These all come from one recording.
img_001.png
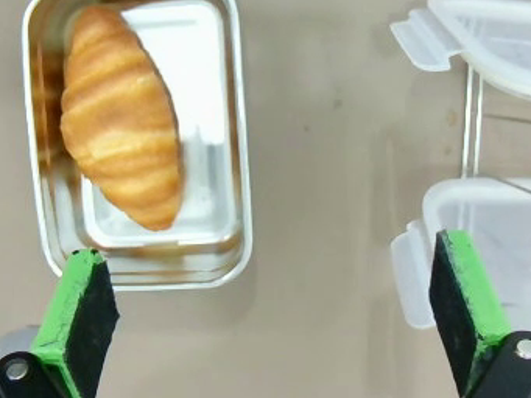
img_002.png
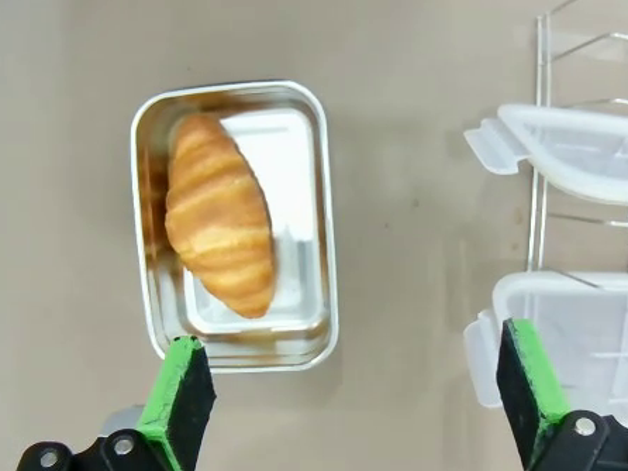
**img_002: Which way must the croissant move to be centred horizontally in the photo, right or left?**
Right.

